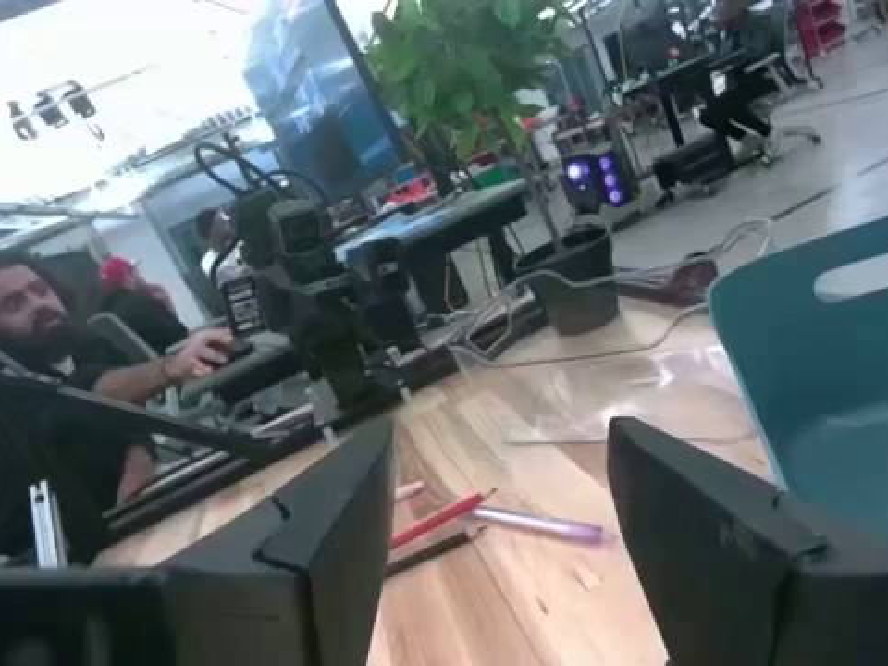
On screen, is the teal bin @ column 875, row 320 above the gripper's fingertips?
Yes.

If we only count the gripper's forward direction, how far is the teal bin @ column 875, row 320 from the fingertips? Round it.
24 centimetres in the pointing direction.

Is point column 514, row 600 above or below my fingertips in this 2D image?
Point column 514, row 600 appears below the fingertips in the 2D image.

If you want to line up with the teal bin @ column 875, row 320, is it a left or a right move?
Right!

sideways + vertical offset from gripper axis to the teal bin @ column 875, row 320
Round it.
You'd move 25 centimetres right and 6 centimetres down.

